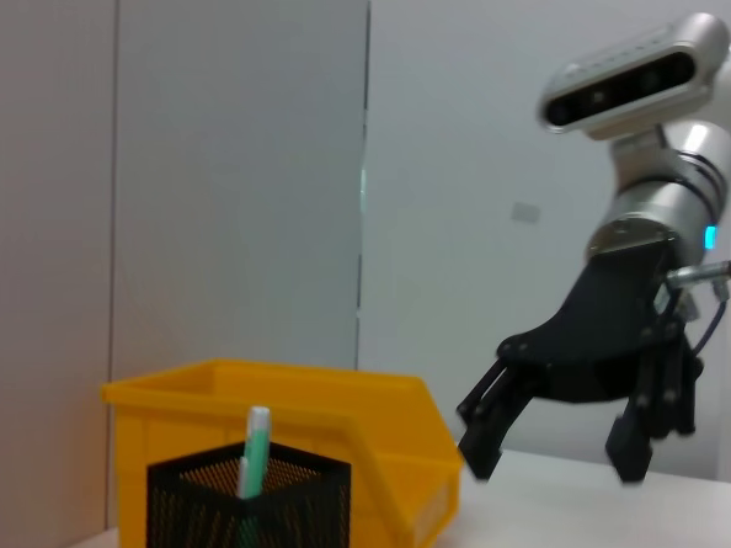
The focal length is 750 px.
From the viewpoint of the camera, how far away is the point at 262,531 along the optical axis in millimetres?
322

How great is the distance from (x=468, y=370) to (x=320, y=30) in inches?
16.04

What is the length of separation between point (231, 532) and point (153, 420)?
18.5 centimetres

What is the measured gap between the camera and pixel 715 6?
763 millimetres

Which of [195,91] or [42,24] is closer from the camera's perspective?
[42,24]

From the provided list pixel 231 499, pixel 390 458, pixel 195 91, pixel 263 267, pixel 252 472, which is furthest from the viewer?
pixel 263 267

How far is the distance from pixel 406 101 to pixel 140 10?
37.9cm

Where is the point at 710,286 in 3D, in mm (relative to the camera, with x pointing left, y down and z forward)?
(-345, 12, 764)

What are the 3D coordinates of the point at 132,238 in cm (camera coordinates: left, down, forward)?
(17.7, -2.7, 56.7)

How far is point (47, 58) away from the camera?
0.493 metres

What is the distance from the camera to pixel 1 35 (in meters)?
0.463

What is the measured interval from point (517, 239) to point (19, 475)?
54.9 cm

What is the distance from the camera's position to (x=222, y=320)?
66.8cm

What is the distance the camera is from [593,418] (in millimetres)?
802

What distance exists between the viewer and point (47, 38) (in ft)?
1.615

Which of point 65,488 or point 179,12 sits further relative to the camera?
point 179,12

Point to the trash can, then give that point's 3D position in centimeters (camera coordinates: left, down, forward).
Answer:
(332, 439), at (1.9, 9.7, 43.8)

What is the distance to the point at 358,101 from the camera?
889mm
